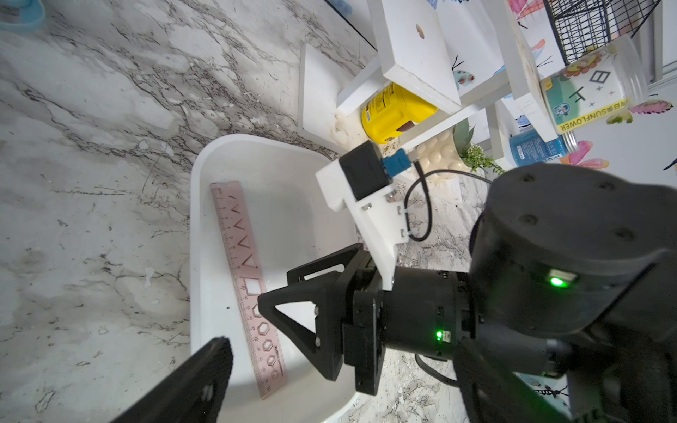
<question>How far forward is the pink ruler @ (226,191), measured from the fingertips along where the gripper points?</question>
<answer>176 millimetres</answer>
<question>does the gripper's pointing line pass within 50 millimetres of the pink ruler
Yes or no?</question>
<answer>no</answer>
